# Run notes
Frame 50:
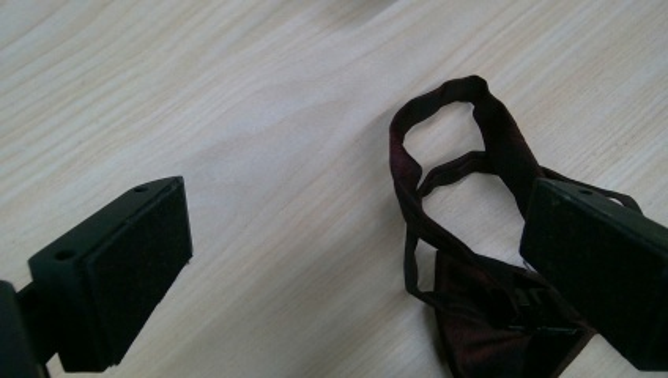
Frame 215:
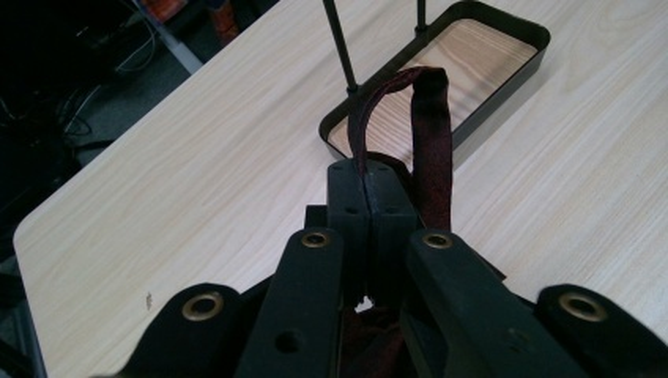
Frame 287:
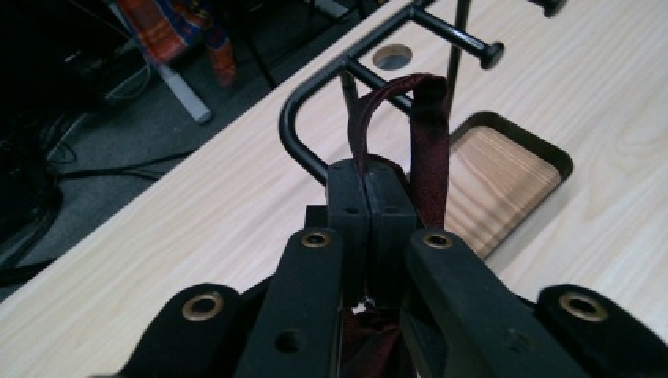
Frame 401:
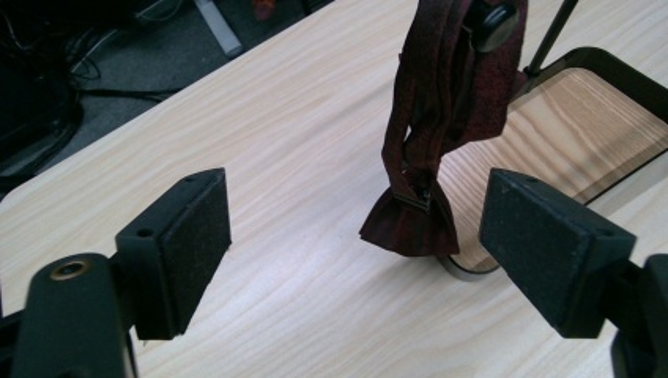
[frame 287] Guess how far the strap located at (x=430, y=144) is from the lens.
12.8 cm
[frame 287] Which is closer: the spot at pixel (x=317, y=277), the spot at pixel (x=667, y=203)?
the spot at pixel (x=317, y=277)
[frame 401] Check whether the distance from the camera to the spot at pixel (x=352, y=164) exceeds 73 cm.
no
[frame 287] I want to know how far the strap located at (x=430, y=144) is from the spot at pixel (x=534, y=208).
19.0 cm
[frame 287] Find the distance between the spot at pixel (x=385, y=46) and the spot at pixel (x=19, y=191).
142.9 cm
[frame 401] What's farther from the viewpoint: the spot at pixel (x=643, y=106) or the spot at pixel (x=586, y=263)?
the spot at pixel (x=643, y=106)
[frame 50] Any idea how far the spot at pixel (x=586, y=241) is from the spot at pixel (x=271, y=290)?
10.6 cm
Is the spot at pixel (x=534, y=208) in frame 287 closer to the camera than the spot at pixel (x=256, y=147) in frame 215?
yes
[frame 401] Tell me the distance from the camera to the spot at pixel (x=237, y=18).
139.4 cm
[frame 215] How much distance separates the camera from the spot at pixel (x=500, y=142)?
28.6 cm
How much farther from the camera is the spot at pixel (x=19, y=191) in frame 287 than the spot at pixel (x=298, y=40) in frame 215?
79.9 cm
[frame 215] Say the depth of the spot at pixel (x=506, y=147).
28.3 cm
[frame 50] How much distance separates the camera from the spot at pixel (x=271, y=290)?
13.7 cm
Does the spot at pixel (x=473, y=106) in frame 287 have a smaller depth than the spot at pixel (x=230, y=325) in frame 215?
no
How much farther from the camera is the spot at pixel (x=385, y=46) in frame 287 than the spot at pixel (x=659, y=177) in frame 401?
20.1 cm
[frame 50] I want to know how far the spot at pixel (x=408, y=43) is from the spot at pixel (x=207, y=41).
9.2 cm
